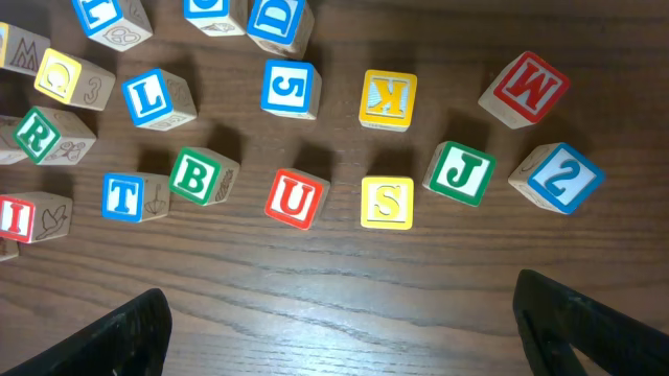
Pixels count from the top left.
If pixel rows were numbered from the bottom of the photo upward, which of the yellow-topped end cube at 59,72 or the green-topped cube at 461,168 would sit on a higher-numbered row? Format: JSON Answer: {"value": "the yellow-topped end cube"}
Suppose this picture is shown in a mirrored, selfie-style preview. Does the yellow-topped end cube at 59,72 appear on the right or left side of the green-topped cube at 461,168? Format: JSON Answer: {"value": "right"}
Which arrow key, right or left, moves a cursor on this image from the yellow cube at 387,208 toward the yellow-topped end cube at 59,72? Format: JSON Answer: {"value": "left"}
